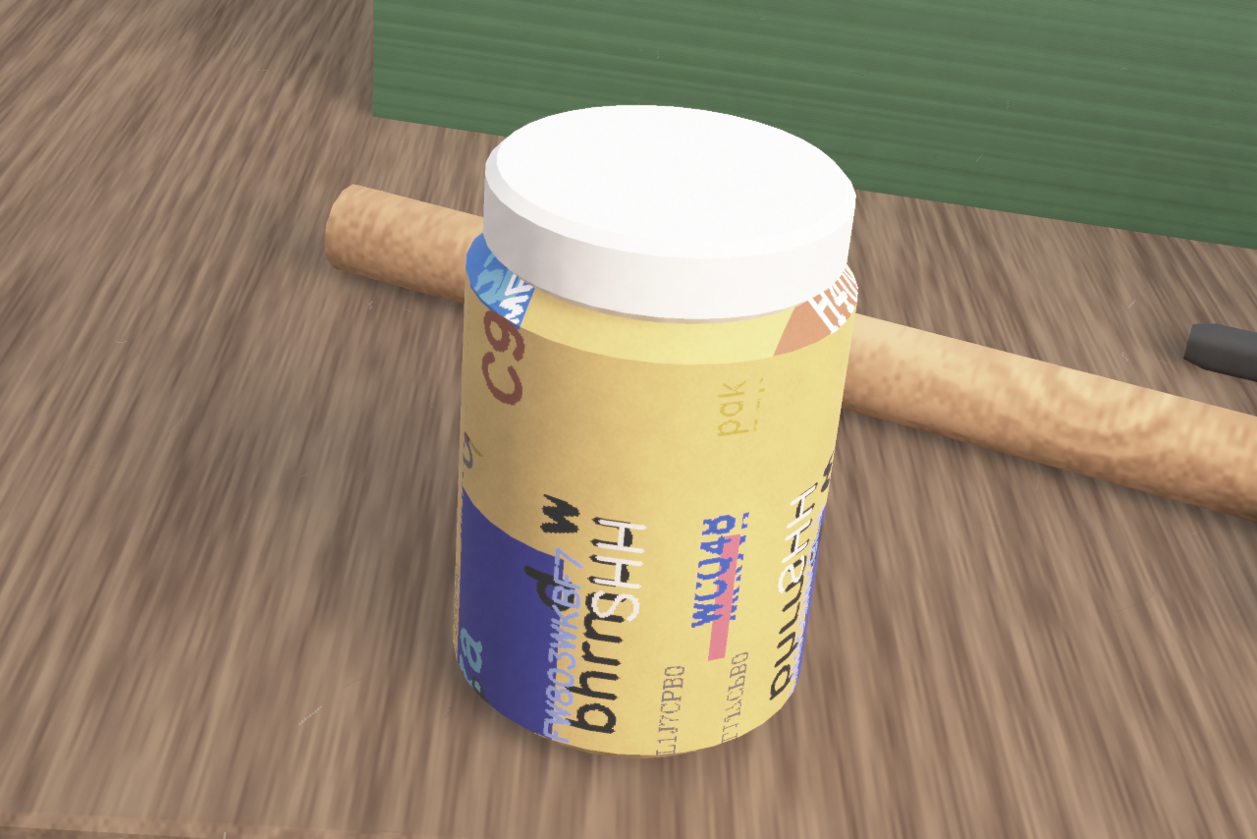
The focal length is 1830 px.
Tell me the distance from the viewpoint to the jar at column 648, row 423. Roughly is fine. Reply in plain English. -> Somewhere near 308 mm.
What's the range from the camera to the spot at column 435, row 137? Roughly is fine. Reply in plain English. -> I'd say 620 mm.
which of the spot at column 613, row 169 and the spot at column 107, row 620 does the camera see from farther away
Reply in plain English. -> That would be the spot at column 107, row 620.
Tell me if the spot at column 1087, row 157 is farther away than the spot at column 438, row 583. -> Yes.
